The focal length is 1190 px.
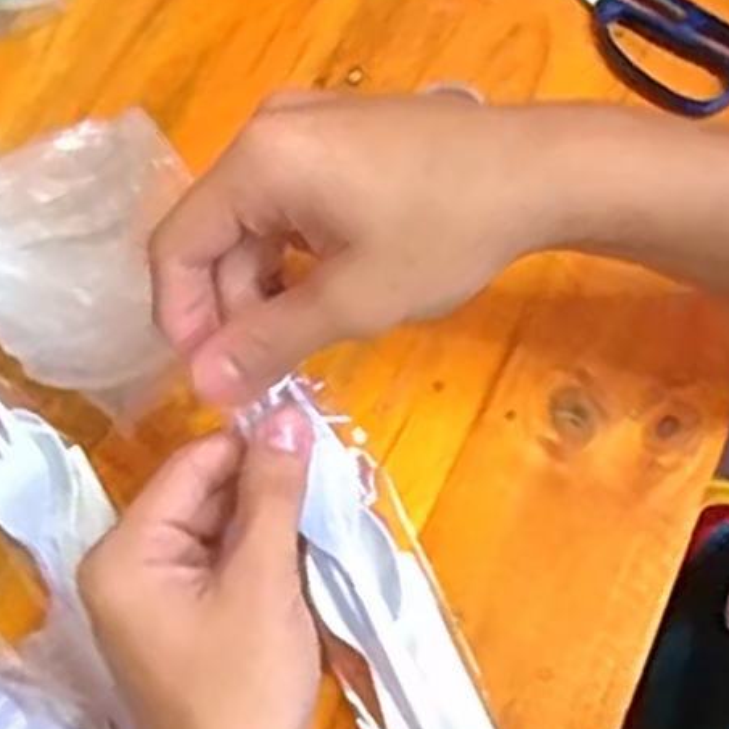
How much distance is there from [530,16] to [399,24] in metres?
0.060

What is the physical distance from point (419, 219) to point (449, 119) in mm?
30

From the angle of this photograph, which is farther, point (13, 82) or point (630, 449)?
point (13, 82)

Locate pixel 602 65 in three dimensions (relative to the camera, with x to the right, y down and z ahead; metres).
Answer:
(0.105, -0.132, 0.521)

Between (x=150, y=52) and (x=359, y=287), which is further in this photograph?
(x=150, y=52)

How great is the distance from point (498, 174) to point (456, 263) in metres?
0.028

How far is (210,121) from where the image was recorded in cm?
52.2

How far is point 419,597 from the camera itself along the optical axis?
39.6cm

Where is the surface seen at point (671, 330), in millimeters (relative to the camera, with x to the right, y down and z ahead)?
(119, -13, 463)

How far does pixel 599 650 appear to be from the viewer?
0.422m

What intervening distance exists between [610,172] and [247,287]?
0.392 ft

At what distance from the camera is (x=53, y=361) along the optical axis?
1.447 ft

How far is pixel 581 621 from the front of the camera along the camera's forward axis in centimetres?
42.7

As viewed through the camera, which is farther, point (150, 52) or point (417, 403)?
point (150, 52)

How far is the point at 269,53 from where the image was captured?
0.530m

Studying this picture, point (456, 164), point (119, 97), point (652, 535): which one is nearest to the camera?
point (456, 164)

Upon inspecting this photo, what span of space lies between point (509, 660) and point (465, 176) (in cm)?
17.9

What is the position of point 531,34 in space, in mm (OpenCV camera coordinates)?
(76, -150, 533)

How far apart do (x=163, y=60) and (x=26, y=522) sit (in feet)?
0.715

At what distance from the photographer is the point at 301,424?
15.34 inches

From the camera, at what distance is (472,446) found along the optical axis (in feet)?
1.501

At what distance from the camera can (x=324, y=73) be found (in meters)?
0.528

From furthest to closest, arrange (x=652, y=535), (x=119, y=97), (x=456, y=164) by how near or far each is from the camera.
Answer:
1. (x=119, y=97)
2. (x=652, y=535)
3. (x=456, y=164)
